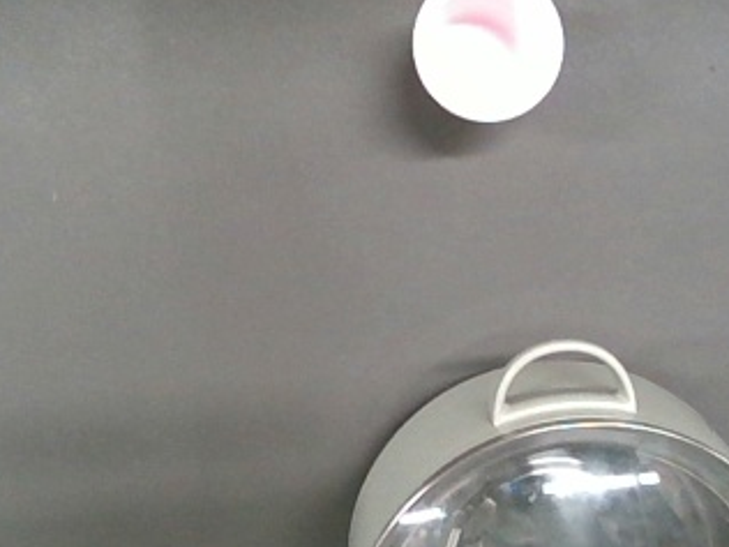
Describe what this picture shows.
A pale round pot with a shiny lid and a looped handle is partly in view on a dark grey surface, with a small round white and pink object near the top edge.
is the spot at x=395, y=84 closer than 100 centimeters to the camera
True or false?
True.
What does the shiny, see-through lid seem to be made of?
Glass with a metal rim
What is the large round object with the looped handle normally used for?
It is normally used for cooking food.
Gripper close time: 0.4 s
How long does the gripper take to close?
The gripper takes 0.4 s to close.
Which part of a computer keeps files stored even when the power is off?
The storage drive
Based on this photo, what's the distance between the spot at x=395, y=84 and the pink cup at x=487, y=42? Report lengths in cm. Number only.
5.9
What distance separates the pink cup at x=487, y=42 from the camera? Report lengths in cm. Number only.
52.1
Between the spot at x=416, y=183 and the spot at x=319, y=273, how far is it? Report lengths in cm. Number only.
8.1
